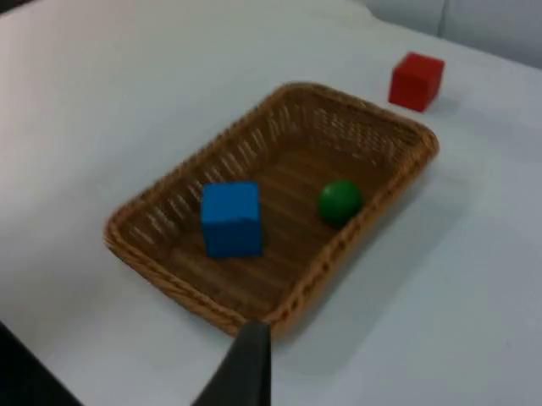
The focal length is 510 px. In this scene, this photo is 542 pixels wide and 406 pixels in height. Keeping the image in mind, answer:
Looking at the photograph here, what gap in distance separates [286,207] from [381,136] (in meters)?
0.128

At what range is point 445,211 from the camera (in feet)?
1.741

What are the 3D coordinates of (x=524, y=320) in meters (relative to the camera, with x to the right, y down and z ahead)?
(0.216, 0.087, 0.441)

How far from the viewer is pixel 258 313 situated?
0.440 meters

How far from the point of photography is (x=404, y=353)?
0.425 meters

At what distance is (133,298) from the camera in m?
0.473

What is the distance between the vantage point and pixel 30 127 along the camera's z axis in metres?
0.657

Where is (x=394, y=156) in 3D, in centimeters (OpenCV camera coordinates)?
(13.1, -6.4, 54.5)

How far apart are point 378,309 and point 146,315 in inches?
8.09

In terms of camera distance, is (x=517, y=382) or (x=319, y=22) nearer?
(x=517, y=382)

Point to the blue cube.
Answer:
(230, 218)

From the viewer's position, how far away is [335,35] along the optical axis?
78.3 cm

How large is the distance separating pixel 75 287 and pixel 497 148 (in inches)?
18.71

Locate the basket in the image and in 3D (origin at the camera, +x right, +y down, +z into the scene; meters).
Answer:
(364, 111), at (0.099, -0.112, 0.544)

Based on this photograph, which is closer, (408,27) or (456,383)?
(456,383)

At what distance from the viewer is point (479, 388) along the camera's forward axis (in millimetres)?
402

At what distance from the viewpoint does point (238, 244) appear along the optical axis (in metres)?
0.462

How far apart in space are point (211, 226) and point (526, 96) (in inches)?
18.18

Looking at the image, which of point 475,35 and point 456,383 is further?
point 475,35
